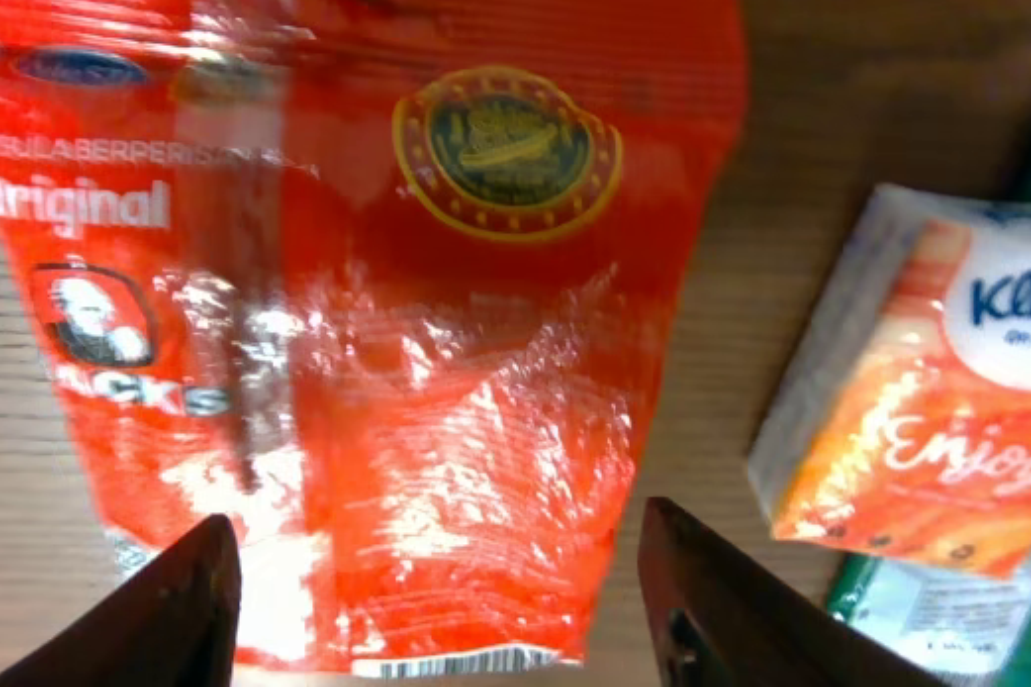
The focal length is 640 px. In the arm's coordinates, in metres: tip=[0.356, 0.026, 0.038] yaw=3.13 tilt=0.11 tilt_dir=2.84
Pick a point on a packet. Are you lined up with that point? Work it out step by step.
Packet: at (909, 450)
Going straight down, the gripper lands at: (412, 471)
Offset right in the picture ≈ 0.094 m
Offset up in the picture ≈ 0.000 m
Picture right, in the arm's axes = (cos(yaw), sin(yaw)) = (cos(3.13), sin(3.13)) = (-1.000, 0.012)
Picture up, in the arm's axes = (-sin(yaw), cos(yaw)) = (-0.012, -1.000)
Move = offset right × picture right + offset up × picture up = 0.094 × (-1.000, 0.012) + 0.000 × (-0.012, -1.000) = (-0.094, 0.001) m
Target = tip + move = (0.356, 0.026) + (-0.094, 0.001) = (0.262, 0.027) m
Distance to move = √((-0.094)² + 0.001²) = 0.094 m
Lined up (within 0.02 m)? 0.094 ≥ 0.02, so no
